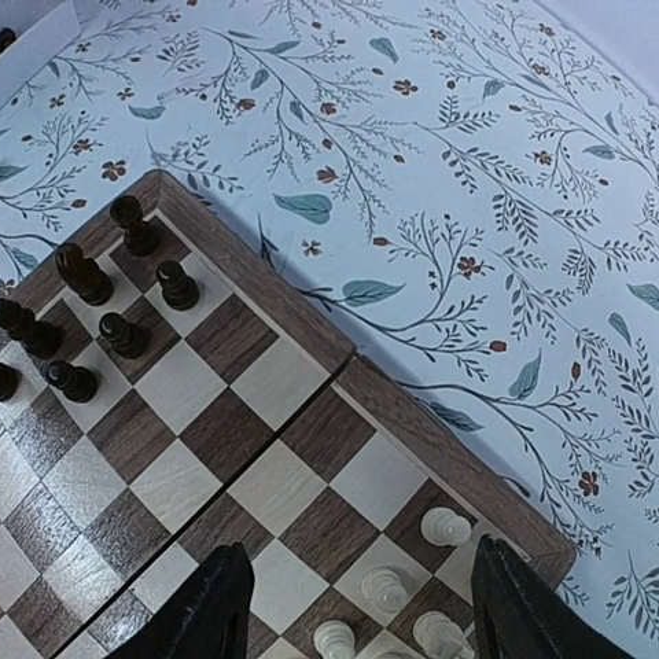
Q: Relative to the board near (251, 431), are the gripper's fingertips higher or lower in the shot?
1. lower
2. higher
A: 1. lower
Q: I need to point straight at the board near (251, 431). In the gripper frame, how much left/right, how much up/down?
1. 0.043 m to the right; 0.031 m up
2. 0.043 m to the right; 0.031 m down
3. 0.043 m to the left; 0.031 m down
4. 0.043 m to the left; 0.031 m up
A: 3. 0.043 m to the left; 0.031 m down
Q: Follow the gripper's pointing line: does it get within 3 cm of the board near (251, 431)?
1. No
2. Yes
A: 1. No
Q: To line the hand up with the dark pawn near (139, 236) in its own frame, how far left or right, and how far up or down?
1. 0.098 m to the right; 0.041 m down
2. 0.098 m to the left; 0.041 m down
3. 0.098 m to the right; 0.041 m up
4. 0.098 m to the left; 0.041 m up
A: 4. 0.098 m to the left; 0.041 m up
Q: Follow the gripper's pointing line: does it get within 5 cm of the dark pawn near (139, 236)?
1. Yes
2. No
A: 2. No
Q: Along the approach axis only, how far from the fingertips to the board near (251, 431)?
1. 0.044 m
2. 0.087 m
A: 2. 0.087 m
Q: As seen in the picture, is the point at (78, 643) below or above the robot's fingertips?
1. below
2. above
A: 1. below
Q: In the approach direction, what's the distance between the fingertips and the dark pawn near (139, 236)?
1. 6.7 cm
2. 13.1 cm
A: 2. 13.1 cm
